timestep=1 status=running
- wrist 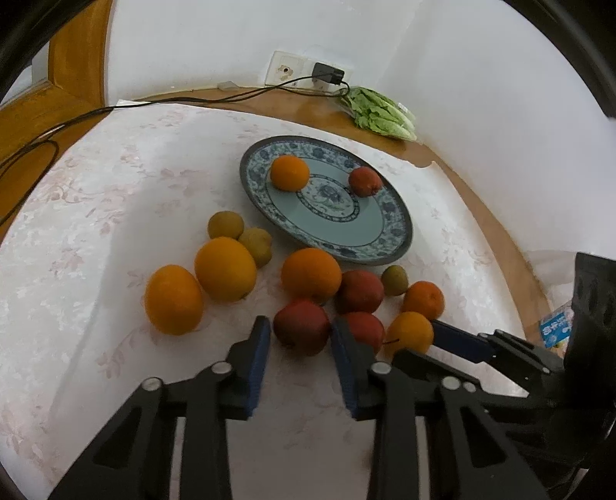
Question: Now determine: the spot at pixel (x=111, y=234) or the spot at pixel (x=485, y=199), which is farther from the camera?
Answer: spot at pixel (x=485, y=199)

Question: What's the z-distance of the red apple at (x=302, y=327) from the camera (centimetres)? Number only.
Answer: 11.5

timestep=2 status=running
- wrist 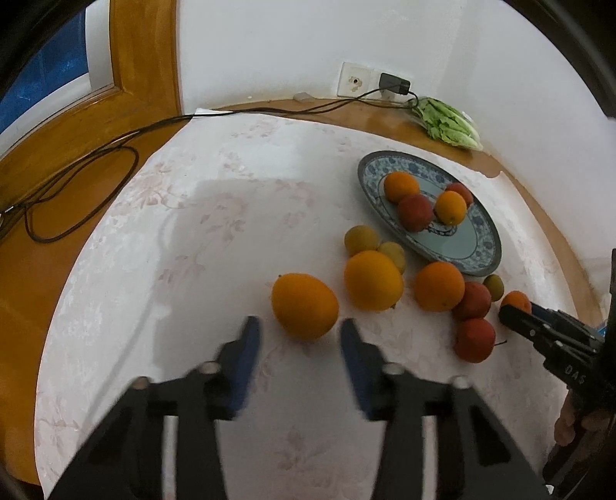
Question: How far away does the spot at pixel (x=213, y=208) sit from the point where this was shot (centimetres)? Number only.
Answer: 17.8

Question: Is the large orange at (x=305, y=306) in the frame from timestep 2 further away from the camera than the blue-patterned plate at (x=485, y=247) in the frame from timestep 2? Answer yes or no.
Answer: no

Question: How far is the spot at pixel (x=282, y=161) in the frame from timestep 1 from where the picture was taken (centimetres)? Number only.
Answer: 18.4

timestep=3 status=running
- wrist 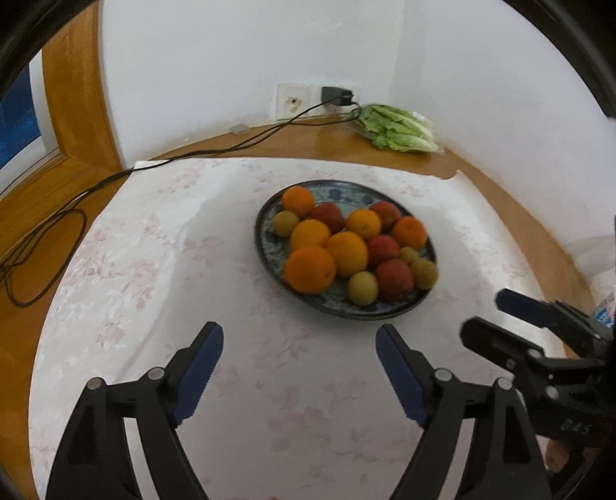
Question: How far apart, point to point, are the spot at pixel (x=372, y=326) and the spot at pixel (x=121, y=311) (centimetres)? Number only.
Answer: 21.0

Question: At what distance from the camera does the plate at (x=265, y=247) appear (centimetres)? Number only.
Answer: 19.8

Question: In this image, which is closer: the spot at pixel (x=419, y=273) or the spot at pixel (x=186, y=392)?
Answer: spot at pixel (x=186, y=392)

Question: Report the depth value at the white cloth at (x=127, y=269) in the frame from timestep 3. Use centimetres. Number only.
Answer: 18.4

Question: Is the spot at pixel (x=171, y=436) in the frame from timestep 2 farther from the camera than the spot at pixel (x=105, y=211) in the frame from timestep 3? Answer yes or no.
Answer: no

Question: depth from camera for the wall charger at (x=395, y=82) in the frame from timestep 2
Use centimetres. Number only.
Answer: 39.3

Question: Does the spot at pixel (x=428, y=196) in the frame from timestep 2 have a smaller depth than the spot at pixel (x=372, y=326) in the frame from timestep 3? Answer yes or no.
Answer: no

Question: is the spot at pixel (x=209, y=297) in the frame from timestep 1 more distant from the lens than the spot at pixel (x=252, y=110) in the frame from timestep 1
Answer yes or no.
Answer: no

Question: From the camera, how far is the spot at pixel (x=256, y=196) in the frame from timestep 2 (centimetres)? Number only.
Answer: 19.2

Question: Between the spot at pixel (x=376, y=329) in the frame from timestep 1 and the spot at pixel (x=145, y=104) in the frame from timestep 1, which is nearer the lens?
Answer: spot at pixel (x=376, y=329) in the frame from timestep 1

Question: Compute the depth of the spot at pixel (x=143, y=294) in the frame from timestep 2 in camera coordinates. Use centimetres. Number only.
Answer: 12.7

